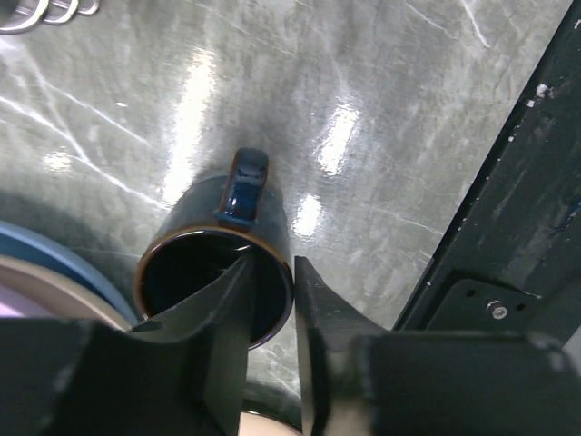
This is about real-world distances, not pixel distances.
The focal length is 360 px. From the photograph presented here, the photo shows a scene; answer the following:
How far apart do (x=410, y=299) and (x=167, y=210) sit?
0.569ft

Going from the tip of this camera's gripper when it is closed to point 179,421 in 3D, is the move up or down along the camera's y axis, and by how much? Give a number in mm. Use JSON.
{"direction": "down", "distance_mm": 16}

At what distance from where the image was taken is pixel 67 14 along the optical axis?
0.168m

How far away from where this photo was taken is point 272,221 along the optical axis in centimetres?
15.6

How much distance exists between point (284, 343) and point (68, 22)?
0.231 metres

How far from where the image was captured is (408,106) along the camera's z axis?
19.3cm

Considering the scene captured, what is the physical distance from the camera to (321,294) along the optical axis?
9.9 cm

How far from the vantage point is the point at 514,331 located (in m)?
0.250

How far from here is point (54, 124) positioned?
7.41 inches

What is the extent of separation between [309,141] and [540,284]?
0.622 feet

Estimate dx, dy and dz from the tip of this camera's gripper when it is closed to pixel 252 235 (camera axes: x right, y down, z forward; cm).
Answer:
(-0.8, -1.2, -1.8)

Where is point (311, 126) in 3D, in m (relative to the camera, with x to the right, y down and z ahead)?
(0.012, -0.051, 0.196)

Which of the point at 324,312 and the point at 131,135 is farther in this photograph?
the point at 131,135

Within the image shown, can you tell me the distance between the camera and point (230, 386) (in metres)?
0.089

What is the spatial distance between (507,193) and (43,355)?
241mm

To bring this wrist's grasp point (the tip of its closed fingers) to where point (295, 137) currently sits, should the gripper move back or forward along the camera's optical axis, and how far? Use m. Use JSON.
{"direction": "forward", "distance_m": 0.048}

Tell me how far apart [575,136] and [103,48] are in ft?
0.851

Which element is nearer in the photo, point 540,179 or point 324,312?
point 324,312

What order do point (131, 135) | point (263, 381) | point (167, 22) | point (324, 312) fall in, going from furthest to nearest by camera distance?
point (263, 381)
point (131, 135)
point (167, 22)
point (324, 312)

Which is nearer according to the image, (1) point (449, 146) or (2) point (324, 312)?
(2) point (324, 312)

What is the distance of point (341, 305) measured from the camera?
0.302 feet

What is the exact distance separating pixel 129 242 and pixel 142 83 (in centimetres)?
9.5

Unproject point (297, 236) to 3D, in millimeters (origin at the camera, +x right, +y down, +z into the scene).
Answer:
(5, 10, 223)

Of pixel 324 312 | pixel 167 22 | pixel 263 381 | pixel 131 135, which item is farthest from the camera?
pixel 263 381

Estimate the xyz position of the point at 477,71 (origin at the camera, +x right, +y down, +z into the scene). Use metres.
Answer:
(0.100, -0.079, 0.187)

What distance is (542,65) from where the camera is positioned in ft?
0.615

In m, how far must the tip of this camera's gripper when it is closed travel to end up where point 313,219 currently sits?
0.075
